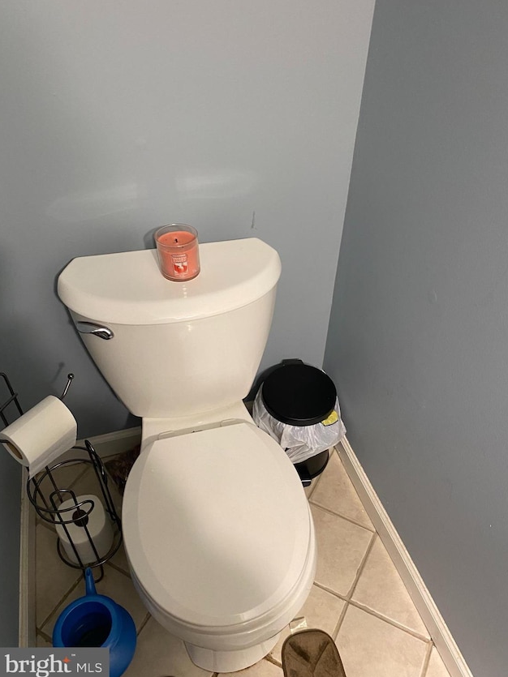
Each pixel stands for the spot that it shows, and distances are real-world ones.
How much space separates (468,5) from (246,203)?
1.85 feet

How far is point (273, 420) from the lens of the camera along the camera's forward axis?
4.53 ft

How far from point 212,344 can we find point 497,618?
30.4 inches

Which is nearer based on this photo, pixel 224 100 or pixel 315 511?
pixel 224 100

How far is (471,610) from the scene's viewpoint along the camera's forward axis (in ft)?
3.39

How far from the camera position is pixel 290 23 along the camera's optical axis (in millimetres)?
956

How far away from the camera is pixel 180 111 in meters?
1.00

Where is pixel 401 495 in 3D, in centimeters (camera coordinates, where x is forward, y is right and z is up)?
(126, 37, -40)

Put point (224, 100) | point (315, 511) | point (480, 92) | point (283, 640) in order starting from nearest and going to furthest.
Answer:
1. point (480, 92)
2. point (224, 100)
3. point (283, 640)
4. point (315, 511)

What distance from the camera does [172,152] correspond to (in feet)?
3.42

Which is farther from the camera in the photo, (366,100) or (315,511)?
(315,511)

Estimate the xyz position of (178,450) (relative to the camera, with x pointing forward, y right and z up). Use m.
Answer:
(1.09, -0.17, -0.24)

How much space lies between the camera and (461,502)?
39.4 inches

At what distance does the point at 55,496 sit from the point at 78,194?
35.1 inches

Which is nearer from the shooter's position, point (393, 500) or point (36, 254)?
point (36, 254)

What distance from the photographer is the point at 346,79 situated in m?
1.06

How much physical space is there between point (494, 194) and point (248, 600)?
2.61 ft

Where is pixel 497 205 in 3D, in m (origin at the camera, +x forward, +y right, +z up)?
(0.77, 0.38, 0.21)

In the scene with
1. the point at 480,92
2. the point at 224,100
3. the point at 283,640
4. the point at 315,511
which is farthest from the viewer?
the point at 315,511

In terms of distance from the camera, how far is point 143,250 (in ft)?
3.65

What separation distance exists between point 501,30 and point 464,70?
0.27 ft

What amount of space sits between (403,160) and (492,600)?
876 mm

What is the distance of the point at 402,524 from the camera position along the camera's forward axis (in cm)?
128
